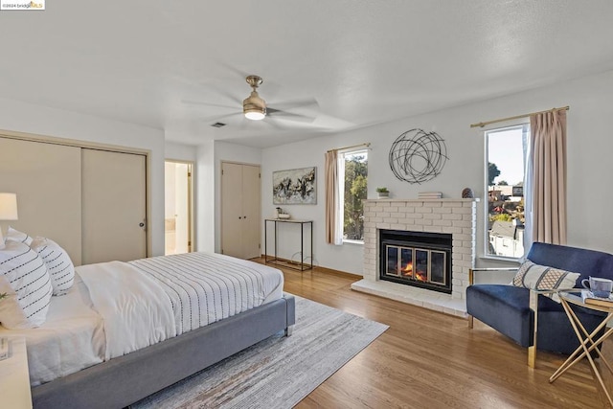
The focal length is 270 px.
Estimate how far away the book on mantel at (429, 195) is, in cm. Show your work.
Edges: (418, 195), (442, 195)
Real span ≈ 33.3 cm
Span in the image = 442 - 418 = 24 px
Distance from the camera = focal length × real span / span in the image = 270 × 33.3 / 24 = 374.6 cm
